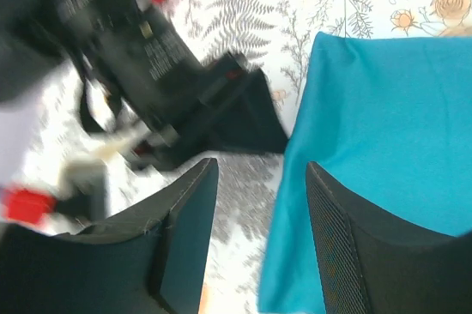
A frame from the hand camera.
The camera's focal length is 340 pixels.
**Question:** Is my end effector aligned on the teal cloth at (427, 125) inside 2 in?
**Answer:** Nope.

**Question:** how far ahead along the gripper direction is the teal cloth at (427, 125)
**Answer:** About 0.077 m.

